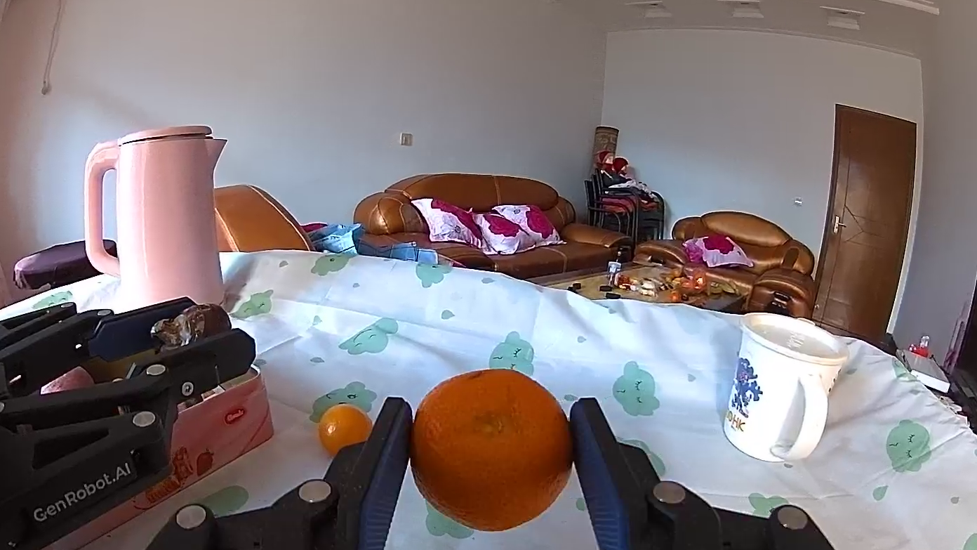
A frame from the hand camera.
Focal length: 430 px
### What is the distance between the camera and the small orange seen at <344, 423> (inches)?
9.8

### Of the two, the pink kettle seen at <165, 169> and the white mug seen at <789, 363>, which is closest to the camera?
white mug

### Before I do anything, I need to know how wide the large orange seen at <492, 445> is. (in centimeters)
4.2

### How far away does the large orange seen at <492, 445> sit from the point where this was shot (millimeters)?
100

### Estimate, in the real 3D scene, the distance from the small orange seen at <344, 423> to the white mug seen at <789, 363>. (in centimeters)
29.9

